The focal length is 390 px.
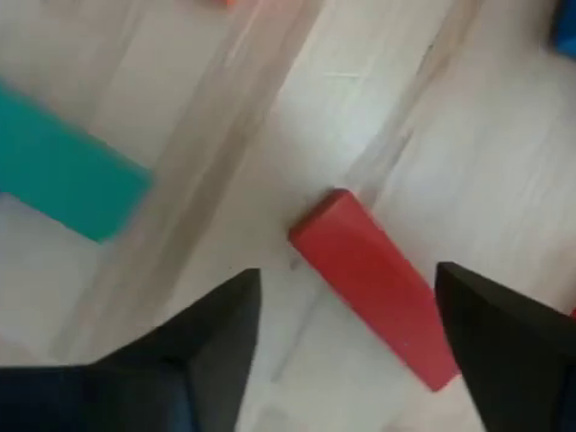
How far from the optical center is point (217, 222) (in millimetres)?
129

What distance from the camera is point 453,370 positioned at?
0.437 feet

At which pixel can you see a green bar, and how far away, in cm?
[27,144], 10.7 cm

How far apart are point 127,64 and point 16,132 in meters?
0.036

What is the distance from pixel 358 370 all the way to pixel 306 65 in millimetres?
108

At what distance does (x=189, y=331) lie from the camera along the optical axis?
70 millimetres

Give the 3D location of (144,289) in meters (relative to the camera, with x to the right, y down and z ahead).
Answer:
(-0.046, 0.024, 0.129)

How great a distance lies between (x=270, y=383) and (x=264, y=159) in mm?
78

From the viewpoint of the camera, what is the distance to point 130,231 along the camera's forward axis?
0.126m

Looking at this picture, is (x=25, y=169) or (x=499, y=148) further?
(x=499, y=148)

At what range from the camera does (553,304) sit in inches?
5.72

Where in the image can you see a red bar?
(375, 288)

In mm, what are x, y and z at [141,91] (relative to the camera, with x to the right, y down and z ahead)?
(-45, -38, 122)

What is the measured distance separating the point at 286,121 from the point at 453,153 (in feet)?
0.196

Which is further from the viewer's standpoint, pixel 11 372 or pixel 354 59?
pixel 354 59

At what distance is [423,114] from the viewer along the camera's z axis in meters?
0.131

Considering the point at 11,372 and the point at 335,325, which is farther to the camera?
the point at 335,325

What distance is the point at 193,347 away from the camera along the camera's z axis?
0.064m

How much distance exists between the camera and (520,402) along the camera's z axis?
0.066 meters
